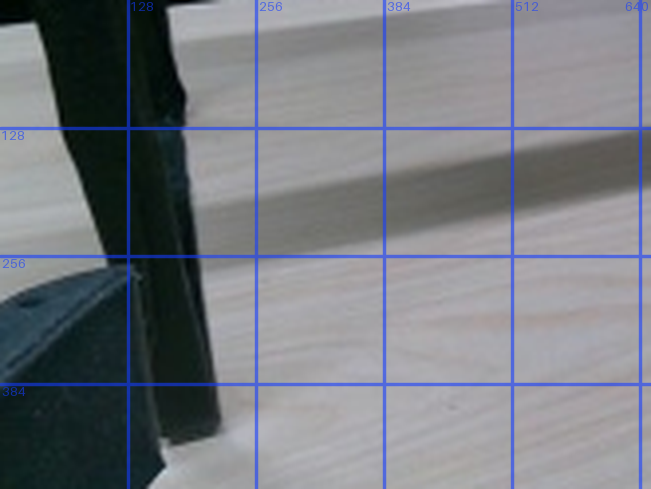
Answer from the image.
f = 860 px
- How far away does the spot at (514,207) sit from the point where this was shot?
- 0.267 meters
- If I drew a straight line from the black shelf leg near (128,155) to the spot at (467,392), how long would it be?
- 0.091 meters
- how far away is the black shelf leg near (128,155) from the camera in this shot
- 0.155 meters
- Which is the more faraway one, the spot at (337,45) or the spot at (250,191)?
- the spot at (337,45)
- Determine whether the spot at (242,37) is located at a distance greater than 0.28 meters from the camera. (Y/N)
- Y
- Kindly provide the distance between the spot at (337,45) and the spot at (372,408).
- 0.267 meters
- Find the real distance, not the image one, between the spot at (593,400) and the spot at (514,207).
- 0.093 meters
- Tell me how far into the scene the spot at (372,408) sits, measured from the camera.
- 0.195 meters
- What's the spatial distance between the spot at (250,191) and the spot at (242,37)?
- 0.178 meters
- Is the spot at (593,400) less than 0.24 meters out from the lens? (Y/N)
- Y
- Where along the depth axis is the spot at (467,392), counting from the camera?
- 0.195 meters
